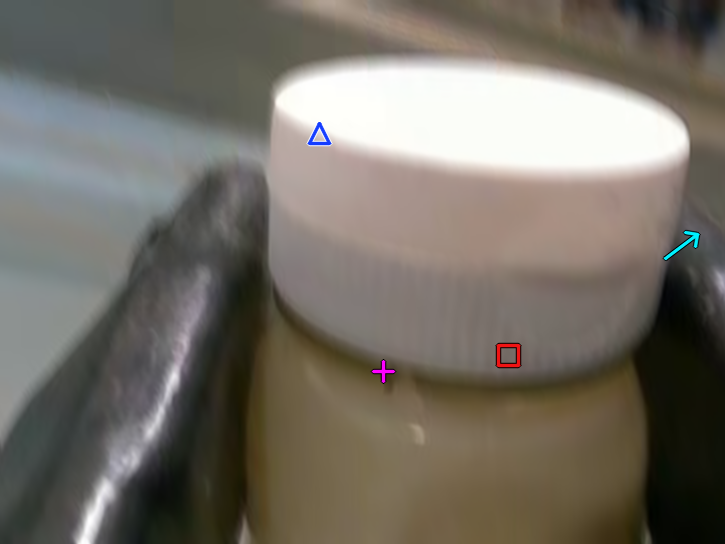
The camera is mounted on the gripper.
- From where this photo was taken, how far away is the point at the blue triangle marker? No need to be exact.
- ~62 millimetres
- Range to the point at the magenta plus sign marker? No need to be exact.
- ~64 millimetres
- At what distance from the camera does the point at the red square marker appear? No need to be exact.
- ~62 millimetres
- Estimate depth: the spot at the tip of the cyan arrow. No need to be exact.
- ~75 millimetres
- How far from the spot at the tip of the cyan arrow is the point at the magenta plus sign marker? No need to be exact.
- ~33 millimetres
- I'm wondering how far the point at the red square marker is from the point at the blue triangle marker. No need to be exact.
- ~22 millimetres
